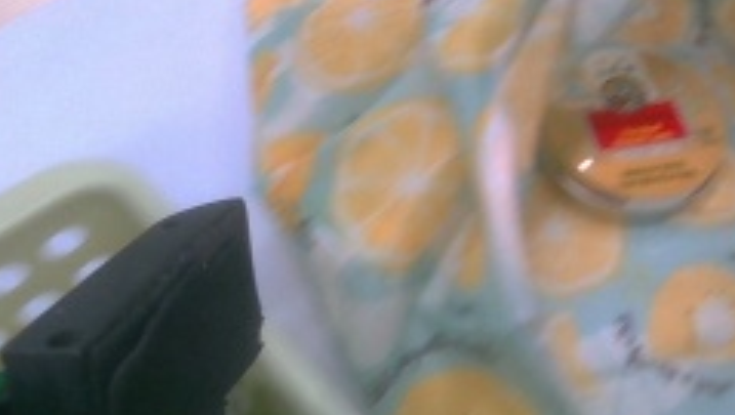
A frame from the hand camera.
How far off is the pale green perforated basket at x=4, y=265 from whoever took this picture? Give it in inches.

~6.8 inches

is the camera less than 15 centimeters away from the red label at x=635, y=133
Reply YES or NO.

NO

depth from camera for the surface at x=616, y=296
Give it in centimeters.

~22.6 centimeters

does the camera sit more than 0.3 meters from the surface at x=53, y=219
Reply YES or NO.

NO

